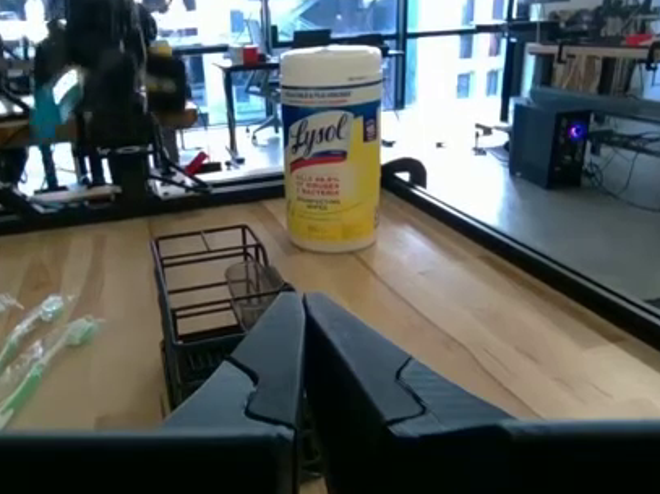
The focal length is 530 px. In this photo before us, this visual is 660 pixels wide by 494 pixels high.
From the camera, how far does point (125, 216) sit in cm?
69.5

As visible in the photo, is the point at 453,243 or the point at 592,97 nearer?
the point at 453,243

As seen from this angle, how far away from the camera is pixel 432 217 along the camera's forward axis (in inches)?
27.00

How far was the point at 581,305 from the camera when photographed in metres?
0.489

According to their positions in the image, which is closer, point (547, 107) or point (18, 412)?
point (18, 412)

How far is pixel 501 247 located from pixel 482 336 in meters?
0.159

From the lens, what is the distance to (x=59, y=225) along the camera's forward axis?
66.7 cm

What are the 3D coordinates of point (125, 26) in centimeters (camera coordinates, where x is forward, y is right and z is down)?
(48.2, -19.7, -21.4)

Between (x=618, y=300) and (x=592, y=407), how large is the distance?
0.124 m

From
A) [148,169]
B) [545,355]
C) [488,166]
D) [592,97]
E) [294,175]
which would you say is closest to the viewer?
[545,355]

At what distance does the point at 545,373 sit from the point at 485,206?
109.88 inches

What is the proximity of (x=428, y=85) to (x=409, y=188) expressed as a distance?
4357 mm

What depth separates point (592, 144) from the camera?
11.241 feet

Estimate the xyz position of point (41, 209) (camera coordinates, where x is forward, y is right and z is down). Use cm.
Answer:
(66.1, -38.6, -5.0)

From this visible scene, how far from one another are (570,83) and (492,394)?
372.0cm

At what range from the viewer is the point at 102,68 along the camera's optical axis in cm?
49.2

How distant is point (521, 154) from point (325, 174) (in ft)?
10.618

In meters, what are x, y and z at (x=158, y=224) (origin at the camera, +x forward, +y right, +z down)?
(0.673, -0.227, -0.030)

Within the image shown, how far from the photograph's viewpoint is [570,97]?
333.8cm

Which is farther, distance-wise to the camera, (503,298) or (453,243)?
(453,243)

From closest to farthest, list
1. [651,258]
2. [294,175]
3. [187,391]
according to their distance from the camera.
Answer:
[187,391]
[294,175]
[651,258]

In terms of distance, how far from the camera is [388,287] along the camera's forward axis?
0.521 metres

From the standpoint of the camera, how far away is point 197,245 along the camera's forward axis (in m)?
0.611
